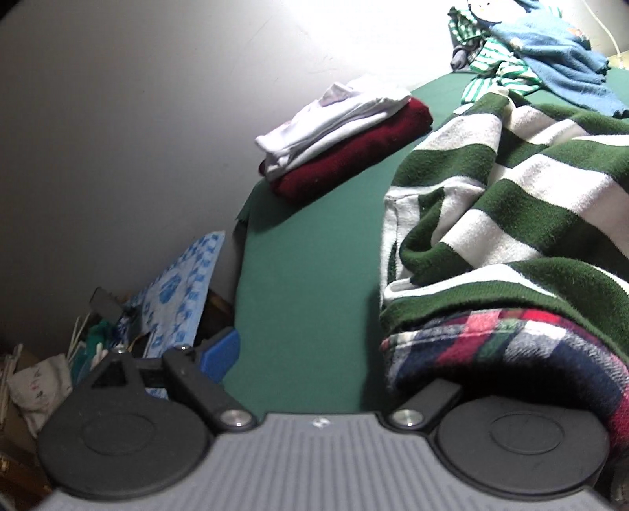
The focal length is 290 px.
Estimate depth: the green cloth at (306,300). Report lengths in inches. That's 11.7 in.
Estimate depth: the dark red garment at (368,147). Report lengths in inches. That's 15.1 in.
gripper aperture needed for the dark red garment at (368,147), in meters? Approximately 0.051 m.
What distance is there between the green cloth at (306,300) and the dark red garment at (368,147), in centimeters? Around 23.1 cm, point to point.
